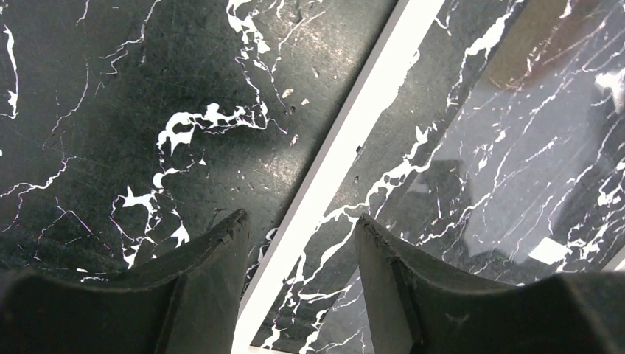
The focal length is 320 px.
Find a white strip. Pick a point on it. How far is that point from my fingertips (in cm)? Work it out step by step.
Where the fingertips would meet: pixel (301, 218), depth: about 14.9 cm
White strip: pixel (393, 54), depth: about 18.2 cm
Ahead = object depth - fingertip depth = 18.2 - 14.9 = 3.3 cm
Right of the fingertips: about 5.2 cm
Down from the fingertips: about -8.9 cm
Straight-line distance = sqrt(ahead^2 + right^2 + down^2) = sqrt(3.3^2 + 5.2^2 + (-8.9)^2) = 10.8 cm
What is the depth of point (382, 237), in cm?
10.9
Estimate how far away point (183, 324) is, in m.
0.069
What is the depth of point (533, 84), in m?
0.211
